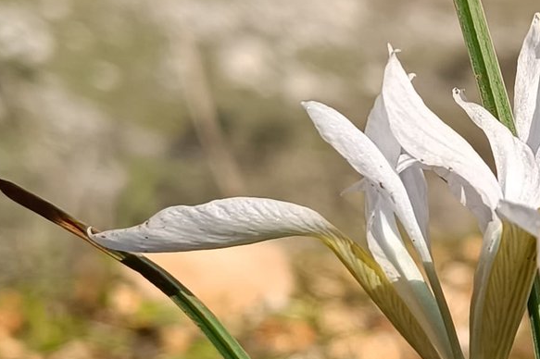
From the drooping white petal at (215, 225) to the white iris flower at (410, 247) it is 25 mm.
